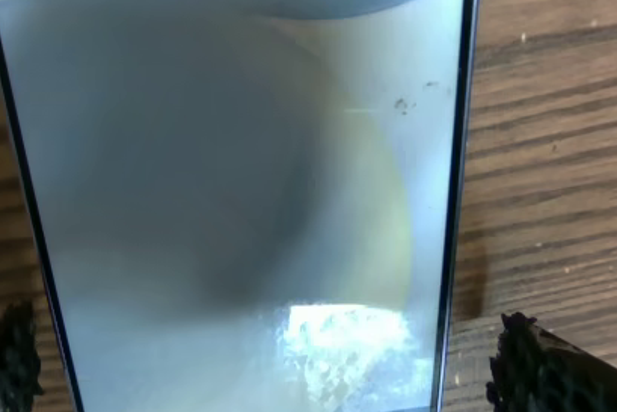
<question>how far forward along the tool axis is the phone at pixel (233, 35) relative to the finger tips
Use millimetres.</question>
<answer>7 mm</answer>
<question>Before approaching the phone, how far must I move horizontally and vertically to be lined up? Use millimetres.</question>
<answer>Left 5 mm; up 58 mm</answer>
